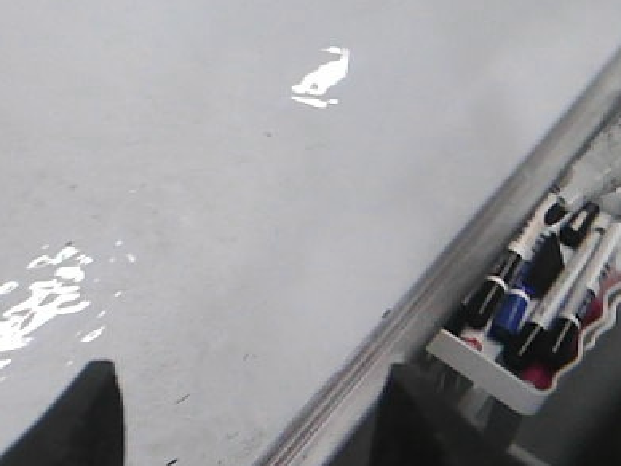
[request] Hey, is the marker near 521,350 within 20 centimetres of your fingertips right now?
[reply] No.
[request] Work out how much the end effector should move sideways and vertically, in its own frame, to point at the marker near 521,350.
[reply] 17.2 centimetres to the right / 19.4 centimetres down.
